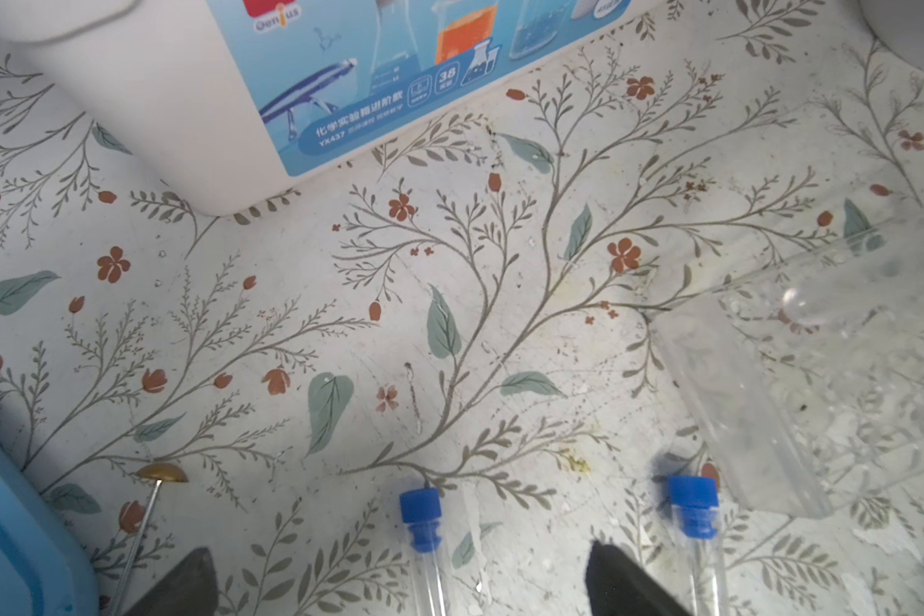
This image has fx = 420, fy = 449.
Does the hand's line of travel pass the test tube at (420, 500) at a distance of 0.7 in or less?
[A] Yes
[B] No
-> B
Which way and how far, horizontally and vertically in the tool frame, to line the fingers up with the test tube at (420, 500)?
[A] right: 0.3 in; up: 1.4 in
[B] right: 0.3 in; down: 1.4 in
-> B
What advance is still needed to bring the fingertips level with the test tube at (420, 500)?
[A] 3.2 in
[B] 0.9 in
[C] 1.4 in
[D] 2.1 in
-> D
